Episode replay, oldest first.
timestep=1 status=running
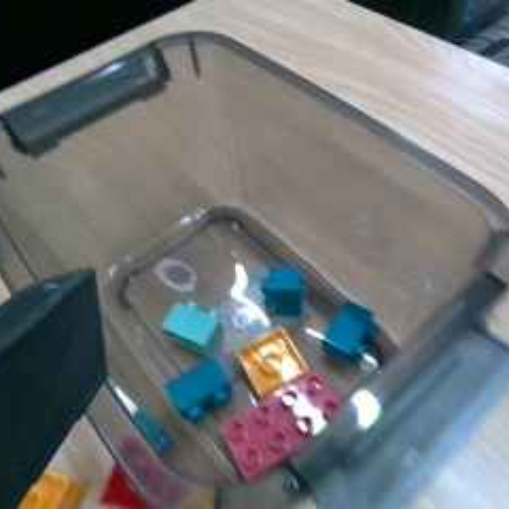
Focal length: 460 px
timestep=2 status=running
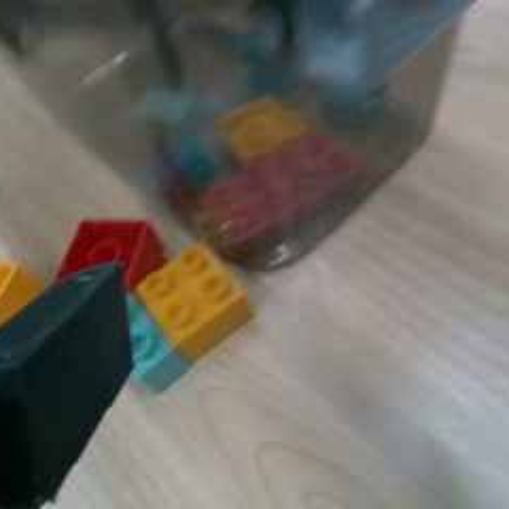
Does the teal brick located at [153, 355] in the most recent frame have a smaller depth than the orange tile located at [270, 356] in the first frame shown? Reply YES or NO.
YES
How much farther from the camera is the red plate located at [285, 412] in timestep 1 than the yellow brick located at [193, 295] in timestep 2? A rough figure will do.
0.08 m
